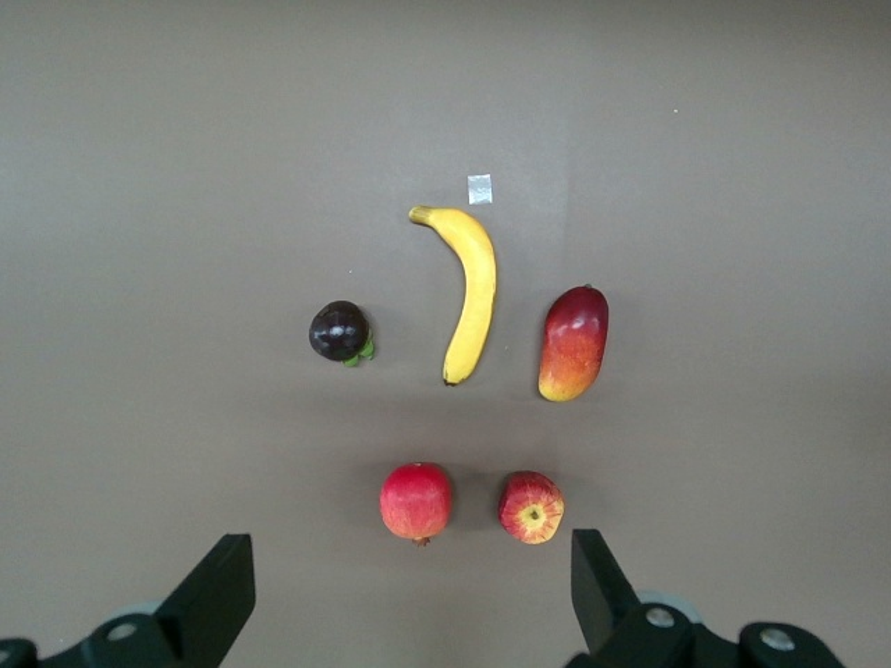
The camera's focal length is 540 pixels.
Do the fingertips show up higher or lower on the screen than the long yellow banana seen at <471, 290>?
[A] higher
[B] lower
[B]
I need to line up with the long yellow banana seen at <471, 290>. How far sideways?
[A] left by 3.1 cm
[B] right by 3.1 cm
[B]
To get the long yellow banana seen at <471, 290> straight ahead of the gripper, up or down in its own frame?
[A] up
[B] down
[A]
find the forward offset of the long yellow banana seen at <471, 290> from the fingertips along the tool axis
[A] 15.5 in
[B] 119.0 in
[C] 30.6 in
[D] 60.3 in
[A]
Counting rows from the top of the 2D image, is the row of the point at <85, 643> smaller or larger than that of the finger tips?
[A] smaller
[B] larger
[B]
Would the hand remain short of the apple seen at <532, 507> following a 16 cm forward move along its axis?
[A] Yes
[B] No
[A]
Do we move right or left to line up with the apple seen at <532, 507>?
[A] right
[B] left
[A]
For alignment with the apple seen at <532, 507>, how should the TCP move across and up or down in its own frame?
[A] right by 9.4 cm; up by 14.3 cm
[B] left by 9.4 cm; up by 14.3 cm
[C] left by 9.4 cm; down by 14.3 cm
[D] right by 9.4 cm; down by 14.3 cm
[D]
